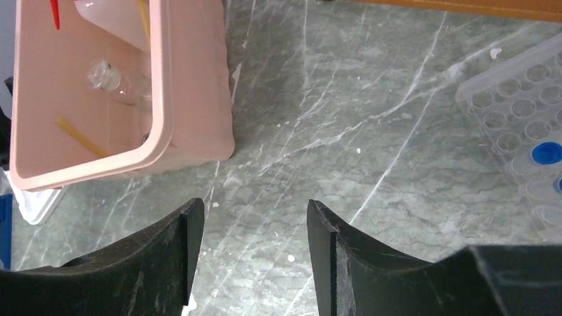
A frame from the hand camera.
- To get the blue cap seen at (546, 154) closer to the gripper, should someone slide it left or right in the camera image?
- left
- Answer false or true: in the wrist camera view, the gripper is to the right of the blue cap seen at (546, 154).
- false
